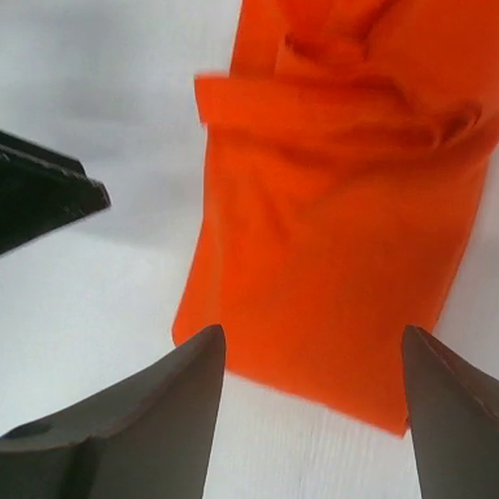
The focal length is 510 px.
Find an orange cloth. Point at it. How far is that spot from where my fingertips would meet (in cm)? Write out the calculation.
Where the fingertips would meet: at (309, 338), depth ≈ 14.9 cm
Orange cloth: at (354, 116), depth ≈ 25.5 cm
Ahead = object depth − fingertip depth = 25.5 − 14.9 = 10.6 cm
Right of the fingertips ≈ 2.2 cm
Down from the fingertips ≈ -10.0 cm
Distance = √(ahead² + right² + down²) = √(10.6² + 2.2² + (-10.0)²) = 14.7 cm
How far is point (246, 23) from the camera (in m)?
0.318
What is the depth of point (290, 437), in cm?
32.0
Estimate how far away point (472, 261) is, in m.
0.280
